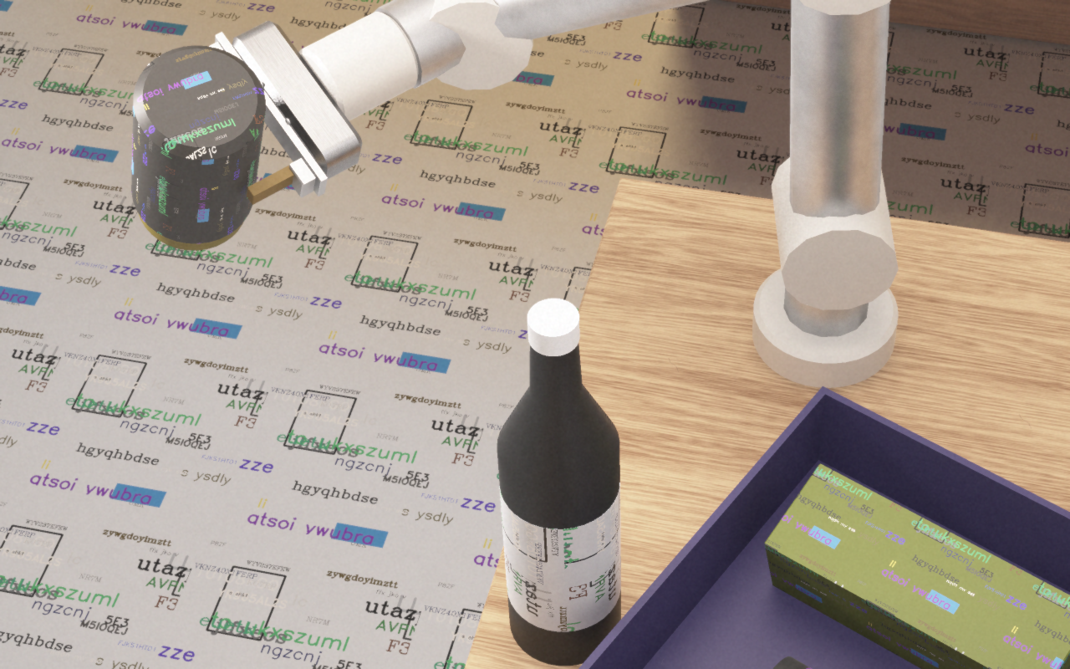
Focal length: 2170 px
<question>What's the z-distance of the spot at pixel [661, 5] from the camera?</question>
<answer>around 1.45 m</answer>
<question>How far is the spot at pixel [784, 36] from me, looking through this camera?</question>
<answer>around 3.16 m</answer>
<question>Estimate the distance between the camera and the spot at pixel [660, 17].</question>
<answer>around 3.20 m</answer>
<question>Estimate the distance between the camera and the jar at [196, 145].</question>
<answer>around 1.40 m</answer>
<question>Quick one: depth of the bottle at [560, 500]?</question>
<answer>around 1.32 m</answer>
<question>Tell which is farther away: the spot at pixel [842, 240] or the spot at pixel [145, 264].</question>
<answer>the spot at pixel [145, 264]</answer>
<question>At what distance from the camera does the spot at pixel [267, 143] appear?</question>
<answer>around 3.04 m</answer>
